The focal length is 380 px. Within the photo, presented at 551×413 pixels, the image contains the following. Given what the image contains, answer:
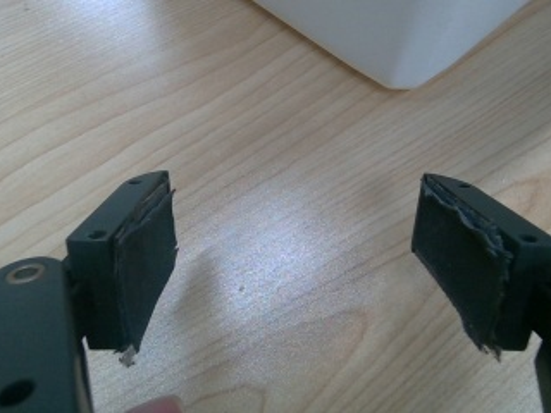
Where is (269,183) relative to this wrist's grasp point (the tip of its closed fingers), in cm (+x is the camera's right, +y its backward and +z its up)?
(-0.6, -3.1, 0.4)

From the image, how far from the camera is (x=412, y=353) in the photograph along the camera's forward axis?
111 millimetres

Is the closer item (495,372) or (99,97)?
(495,372)

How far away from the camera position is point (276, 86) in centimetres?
15.9

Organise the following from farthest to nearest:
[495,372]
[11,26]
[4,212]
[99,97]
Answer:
[11,26] > [99,97] > [4,212] > [495,372]

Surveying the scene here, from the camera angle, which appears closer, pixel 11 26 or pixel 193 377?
pixel 193 377

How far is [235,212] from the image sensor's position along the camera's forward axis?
13.3cm

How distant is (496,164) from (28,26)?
0.22 metres

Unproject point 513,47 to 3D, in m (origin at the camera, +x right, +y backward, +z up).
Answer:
(0.106, -0.166, 0.071)

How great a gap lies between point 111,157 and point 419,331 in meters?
0.13

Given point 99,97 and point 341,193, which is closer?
point 341,193

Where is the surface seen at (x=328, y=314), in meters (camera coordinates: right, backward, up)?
(0.016, -0.117, -0.034)

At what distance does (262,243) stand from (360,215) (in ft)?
0.12

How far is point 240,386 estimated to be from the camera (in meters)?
0.11

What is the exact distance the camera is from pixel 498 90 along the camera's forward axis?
0.15m

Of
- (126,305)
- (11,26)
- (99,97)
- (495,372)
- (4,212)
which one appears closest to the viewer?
(126,305)

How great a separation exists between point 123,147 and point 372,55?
0.10 meters

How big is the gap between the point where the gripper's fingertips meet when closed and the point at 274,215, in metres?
0.03

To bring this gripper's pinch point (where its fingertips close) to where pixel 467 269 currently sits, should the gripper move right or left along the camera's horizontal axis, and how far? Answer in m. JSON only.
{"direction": "right", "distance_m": 0.040}

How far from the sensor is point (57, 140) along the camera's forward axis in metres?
0.15

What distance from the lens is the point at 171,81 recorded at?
0.531 ft

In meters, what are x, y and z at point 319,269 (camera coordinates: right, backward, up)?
(0.014, -0.124, -0.021)

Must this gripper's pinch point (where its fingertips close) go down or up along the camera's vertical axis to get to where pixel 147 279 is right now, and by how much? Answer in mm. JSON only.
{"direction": "down", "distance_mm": 21}

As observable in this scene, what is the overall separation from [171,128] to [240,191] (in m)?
0.04

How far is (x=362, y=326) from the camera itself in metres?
0.12

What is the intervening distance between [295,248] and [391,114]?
0.228 ft

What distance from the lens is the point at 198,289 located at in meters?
0.12
